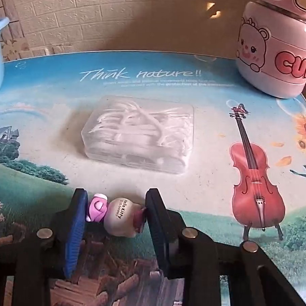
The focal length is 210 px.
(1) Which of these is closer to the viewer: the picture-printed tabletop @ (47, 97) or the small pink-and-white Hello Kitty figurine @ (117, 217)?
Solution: The small pink-and-white Hello Kitty figurine
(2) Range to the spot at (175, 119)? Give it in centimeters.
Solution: 15.4 centimeters
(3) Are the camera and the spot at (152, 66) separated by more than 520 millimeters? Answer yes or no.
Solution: No
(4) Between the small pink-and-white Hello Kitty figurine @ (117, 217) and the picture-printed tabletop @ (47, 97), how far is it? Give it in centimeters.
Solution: 17.3 centimeters
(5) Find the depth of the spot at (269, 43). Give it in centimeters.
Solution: 17.1 centimeters
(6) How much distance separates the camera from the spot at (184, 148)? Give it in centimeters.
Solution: 13.8 centimeters
